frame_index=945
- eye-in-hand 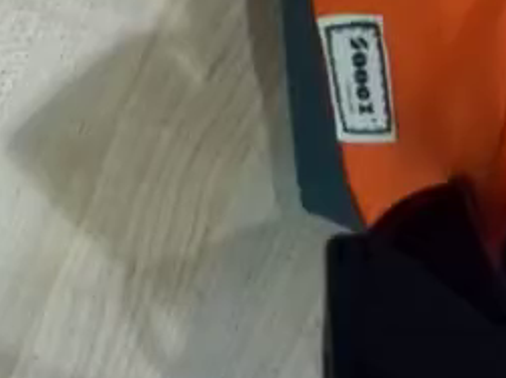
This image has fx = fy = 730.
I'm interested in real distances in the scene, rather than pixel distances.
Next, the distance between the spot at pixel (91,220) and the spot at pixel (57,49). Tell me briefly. About 5.8 cm.
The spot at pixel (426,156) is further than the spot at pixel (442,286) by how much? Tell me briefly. by 5.5 cm
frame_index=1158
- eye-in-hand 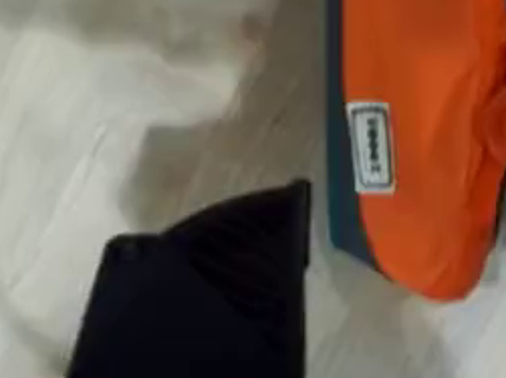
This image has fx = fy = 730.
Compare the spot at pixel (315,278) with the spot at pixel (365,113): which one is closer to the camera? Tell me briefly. The spot at pixel (365,113), by the look of it.
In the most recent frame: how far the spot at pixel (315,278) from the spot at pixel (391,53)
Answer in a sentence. That's roughly 11.9 cm.
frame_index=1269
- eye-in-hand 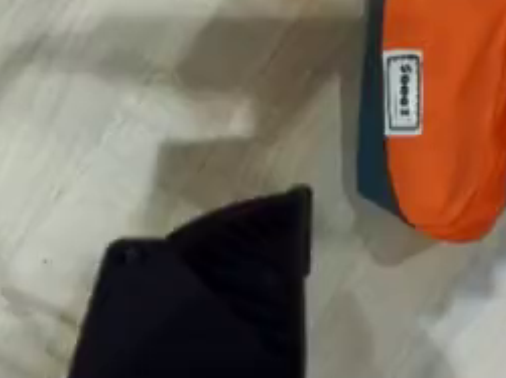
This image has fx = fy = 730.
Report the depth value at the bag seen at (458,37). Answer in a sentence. The depth is 28.7 cm.
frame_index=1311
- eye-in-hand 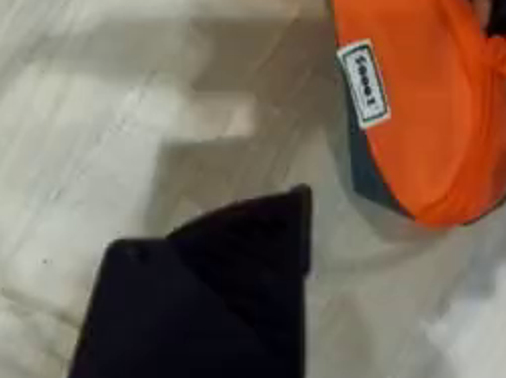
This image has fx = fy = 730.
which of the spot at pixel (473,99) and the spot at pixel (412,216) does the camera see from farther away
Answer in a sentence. That's the spot at pixel (412,216).
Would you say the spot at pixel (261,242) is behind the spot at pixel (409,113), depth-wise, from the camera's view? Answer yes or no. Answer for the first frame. Yes.
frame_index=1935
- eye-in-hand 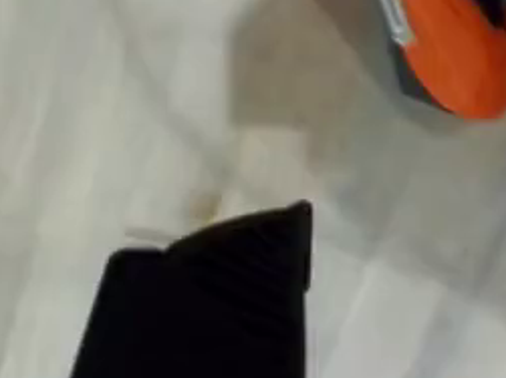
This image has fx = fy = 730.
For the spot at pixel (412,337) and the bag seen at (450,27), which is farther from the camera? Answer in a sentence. The spot at pixel (412,337) is further.
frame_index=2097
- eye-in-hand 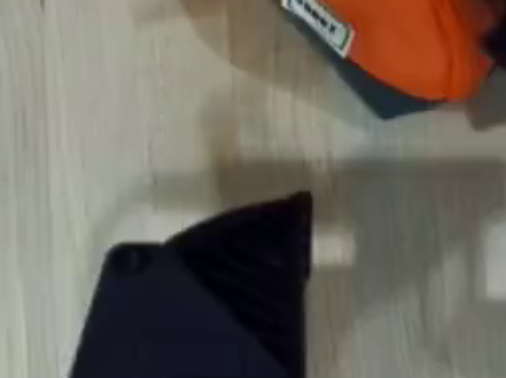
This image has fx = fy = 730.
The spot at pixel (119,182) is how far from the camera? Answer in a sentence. Its depth is about 35.8 cm.
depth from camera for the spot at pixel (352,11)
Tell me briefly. Maybe 29.0 cm.
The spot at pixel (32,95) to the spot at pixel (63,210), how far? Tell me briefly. Straight line: 5.8 cm.
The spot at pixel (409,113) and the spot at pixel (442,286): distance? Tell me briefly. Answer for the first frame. Straight line: 7.0 cm.
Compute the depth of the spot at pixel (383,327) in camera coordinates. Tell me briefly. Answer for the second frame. 34.9 cm, roughly.
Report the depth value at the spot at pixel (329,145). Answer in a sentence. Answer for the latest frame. Its depth is about 34.7 cm.
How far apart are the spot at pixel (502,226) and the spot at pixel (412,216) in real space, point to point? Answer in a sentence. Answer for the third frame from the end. It's about 6.3 cm.
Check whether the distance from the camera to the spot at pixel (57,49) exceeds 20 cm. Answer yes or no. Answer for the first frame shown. Yes.
